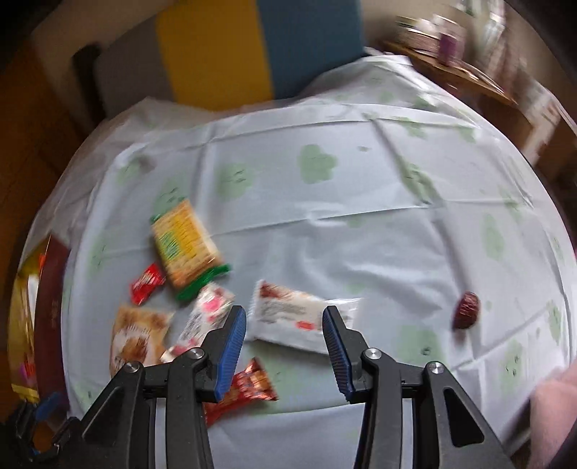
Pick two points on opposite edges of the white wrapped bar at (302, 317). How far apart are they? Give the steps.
Real size ~ 4.3 cm
Edges: (297, 349), (307, 293)
Size in the image = sqrt((307 - 297)**2 + (349 - 293)**2) = 57 px
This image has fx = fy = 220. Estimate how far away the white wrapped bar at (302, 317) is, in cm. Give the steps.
Distance from the camera = focal length * real size / size in the image = 220 * 4.3 / 57 = 16.6 cm
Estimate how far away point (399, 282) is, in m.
0.169
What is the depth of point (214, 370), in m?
0.073
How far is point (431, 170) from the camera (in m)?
0.218
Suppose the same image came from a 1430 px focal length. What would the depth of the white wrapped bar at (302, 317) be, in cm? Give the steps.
Distance from the camera = focal length * real size / size in the image = 1430 * 4.3 / 57 = 107.9 cm
